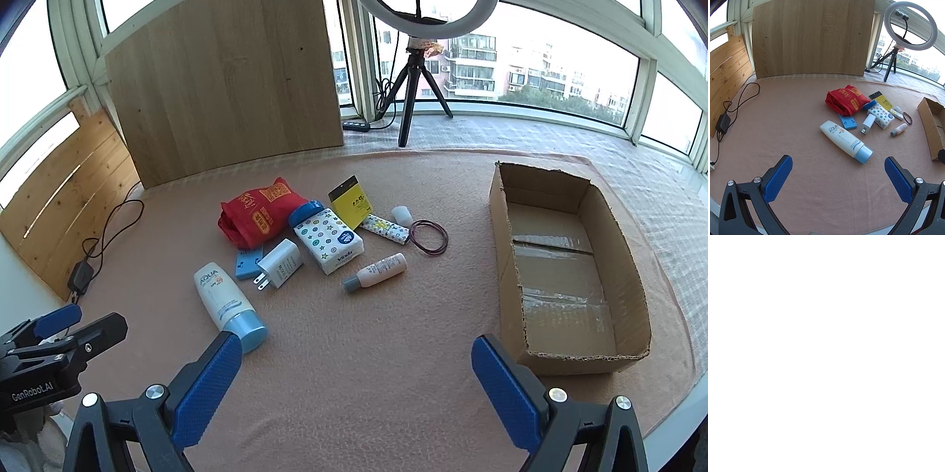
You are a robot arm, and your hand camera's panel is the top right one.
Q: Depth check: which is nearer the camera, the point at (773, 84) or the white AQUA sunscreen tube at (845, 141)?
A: The white AQUA sunscreen tube at (845, 141).
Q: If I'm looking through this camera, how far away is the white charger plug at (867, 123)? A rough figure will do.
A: 27 cm.
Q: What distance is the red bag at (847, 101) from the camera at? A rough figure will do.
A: 31 cm.
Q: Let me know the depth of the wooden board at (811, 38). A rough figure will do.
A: 38 cm.
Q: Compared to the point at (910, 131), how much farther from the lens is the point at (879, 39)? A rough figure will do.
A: 14 cm.
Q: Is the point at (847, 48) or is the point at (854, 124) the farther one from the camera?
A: The point at (847, 48).
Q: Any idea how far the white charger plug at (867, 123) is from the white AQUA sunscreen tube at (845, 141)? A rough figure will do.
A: 8 cm.
